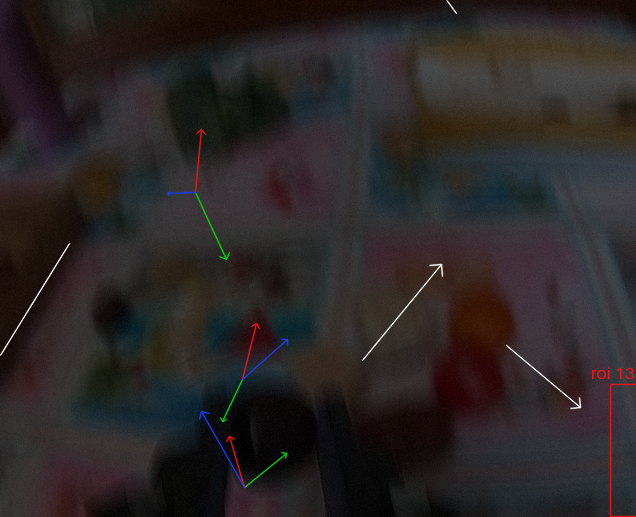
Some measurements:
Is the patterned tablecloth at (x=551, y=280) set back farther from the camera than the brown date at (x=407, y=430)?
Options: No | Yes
Yes
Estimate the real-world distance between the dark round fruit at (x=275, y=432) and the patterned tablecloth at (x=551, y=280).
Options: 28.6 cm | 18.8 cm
18.8 cm
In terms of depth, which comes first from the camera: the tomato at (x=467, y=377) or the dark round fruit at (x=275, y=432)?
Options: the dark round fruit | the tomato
the dark round fruit
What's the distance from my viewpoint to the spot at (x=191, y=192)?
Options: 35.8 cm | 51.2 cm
35.8 cm
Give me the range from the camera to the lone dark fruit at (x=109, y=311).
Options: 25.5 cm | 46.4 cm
25.5 cm
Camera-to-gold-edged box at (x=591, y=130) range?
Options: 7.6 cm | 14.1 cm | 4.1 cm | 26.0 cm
26.0 cm
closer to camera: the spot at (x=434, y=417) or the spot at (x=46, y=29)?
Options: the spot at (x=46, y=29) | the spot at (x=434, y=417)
the spot at (x=434, y=417)
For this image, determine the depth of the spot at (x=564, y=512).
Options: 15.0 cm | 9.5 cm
15.0 cm
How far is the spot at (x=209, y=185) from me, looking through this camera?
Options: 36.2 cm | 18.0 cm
36.2 cm
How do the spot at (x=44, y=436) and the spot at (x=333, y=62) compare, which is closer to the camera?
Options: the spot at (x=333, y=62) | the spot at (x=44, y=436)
the spot at (x=44, y=436)
